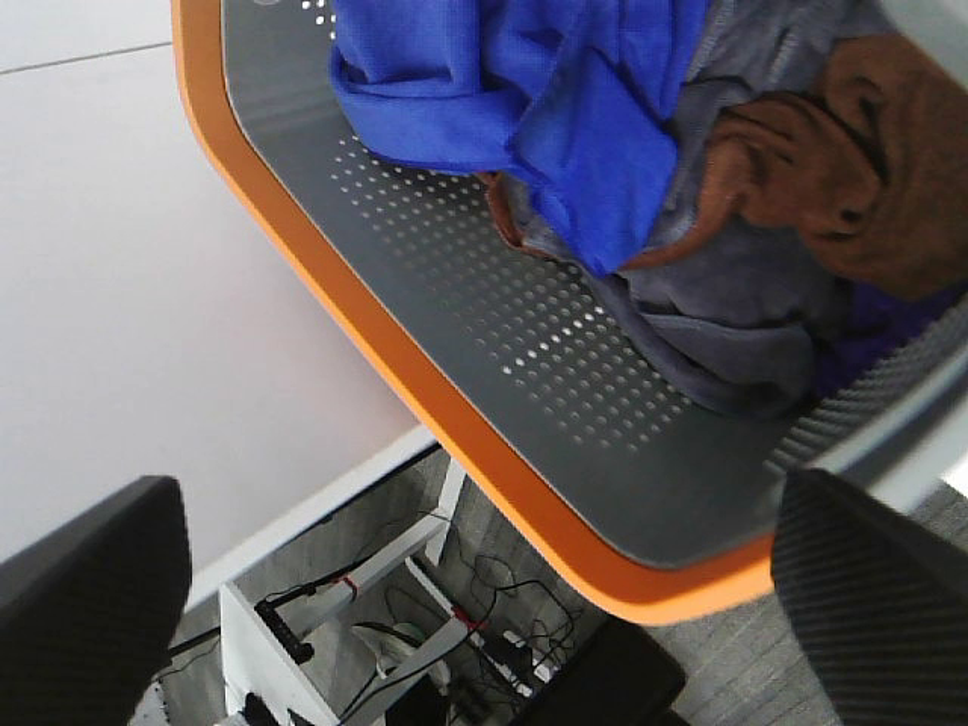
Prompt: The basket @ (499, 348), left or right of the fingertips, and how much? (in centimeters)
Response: 1.4 cm right to line up with the basket @ (499, 348).

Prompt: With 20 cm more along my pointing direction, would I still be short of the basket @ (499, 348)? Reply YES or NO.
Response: YES

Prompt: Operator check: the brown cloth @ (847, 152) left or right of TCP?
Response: From what I can see, right.

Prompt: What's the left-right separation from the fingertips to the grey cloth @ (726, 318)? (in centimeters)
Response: 12.7 cm right, roughly.

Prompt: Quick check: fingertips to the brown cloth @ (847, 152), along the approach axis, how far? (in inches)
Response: The brown cloth @ (847, 152): 8.9 in.

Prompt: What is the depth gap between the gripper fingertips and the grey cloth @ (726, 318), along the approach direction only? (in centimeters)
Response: 24.9 cm or so.

